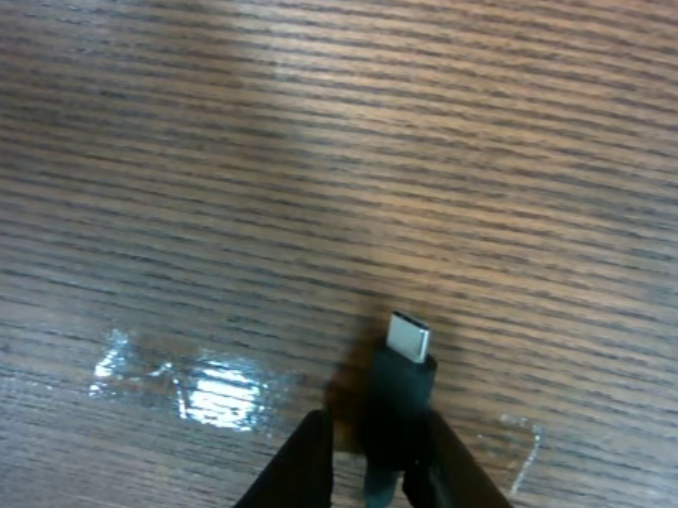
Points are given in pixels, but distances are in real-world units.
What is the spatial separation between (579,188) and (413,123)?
3.1 cm

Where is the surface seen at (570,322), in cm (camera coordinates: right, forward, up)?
(4.2, 8.6, -1.3)

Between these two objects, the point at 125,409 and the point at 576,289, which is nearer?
the point at 576,289

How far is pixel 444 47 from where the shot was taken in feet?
0.258

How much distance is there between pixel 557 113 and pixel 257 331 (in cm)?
6.7

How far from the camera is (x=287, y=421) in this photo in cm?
10.0

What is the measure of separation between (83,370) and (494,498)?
0.283ft

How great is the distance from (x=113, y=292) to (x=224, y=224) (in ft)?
0.092

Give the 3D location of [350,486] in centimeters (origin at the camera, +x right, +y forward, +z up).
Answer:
(0.3, 10.2, -4.9)

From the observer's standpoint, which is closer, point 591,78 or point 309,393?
point 591,78

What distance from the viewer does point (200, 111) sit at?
3.48 inches

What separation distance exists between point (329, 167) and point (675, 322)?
6.8 centimetres

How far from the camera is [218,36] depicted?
85 mm

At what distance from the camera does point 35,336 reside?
105mm

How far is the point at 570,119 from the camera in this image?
78 millimetres

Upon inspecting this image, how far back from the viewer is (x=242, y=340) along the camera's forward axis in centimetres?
9.8

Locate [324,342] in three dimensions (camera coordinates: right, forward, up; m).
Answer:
(-0.003, 0.095, -0.017)

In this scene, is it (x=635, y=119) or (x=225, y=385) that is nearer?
(x=635, y=119)

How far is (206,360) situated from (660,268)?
0.087 metres

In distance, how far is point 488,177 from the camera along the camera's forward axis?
0.082 metres

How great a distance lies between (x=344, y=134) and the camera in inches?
3.34
